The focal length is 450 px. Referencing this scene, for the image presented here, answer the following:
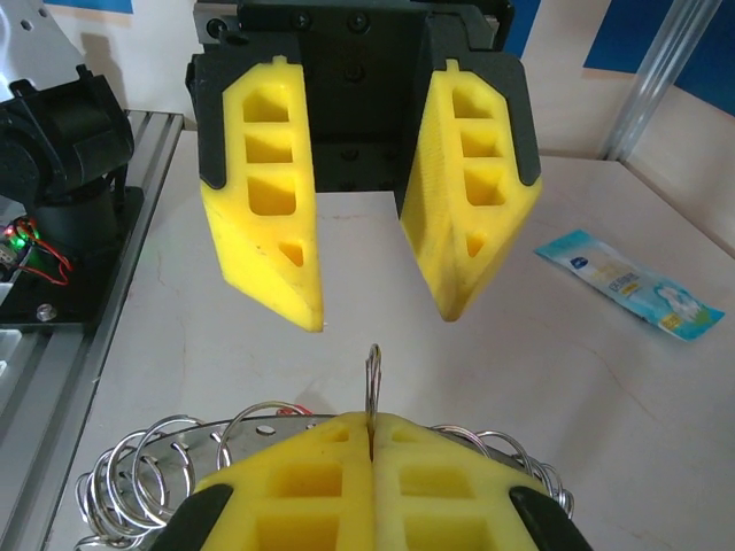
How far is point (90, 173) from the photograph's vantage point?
32.5 centimetres

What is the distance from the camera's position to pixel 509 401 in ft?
1.160

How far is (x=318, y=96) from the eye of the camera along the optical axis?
14.3cm

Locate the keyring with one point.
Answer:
[139, 488]

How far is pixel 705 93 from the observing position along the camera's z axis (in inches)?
25.72

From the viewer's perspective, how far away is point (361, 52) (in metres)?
0.134

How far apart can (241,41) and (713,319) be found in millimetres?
514

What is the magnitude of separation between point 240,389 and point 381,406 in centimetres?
10.4

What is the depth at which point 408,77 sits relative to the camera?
0.142 meters

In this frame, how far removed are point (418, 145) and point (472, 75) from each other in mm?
25

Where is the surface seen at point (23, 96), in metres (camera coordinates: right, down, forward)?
(-0.218, -0.114, 0.285)

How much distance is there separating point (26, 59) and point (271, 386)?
10.65 inches

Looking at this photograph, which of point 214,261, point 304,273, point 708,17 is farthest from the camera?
point 708,17

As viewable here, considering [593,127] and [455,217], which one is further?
[593,127]

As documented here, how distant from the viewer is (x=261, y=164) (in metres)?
0.105

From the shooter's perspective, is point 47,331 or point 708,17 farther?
point 708,17

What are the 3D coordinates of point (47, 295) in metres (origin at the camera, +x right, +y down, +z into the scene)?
(-0.249, 0.016, 0.351)

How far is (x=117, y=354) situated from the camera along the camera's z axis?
0.333 meters
